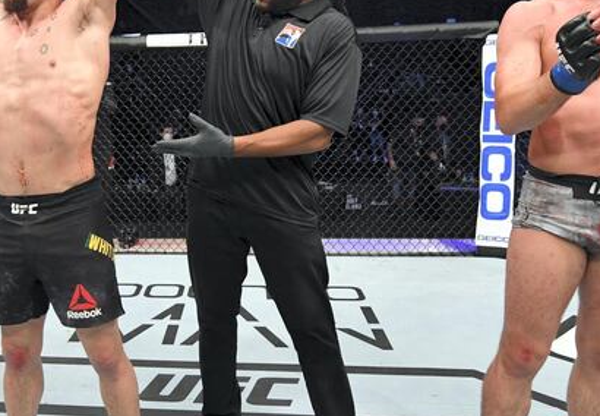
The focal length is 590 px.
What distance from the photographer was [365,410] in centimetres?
231

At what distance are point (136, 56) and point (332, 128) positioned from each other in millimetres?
6137

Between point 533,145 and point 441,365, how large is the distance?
1.36m

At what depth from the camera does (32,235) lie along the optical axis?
5.38ft

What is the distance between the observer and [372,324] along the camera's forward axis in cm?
313

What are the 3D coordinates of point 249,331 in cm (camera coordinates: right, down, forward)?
(-26, 62, 300)

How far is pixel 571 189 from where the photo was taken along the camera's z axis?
60.3 inches

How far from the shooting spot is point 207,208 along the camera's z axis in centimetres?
178

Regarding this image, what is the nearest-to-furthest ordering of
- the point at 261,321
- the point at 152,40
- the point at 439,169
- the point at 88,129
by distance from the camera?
the point at 88,129
the point at 261,321
the point at 152,40
the point at 439,169

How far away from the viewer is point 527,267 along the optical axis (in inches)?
62.1

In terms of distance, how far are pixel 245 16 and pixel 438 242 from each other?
332cm

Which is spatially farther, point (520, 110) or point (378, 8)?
point (378, 8)

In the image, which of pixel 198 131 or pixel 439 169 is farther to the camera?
pixel 439 169

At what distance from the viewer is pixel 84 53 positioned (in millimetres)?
1645

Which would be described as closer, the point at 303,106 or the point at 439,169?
the point at 303,106

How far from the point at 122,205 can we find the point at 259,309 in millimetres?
2443

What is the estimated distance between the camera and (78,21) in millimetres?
1658

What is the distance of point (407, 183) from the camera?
6.16m

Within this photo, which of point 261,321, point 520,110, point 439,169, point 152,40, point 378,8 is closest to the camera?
point 520,110

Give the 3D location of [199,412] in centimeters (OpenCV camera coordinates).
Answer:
(-39, 78, 229)

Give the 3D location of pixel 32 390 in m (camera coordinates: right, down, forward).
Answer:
(-0.83, 0.56, 1.82)

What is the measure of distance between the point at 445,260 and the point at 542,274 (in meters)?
2.73

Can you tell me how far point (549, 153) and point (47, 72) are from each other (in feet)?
4.57
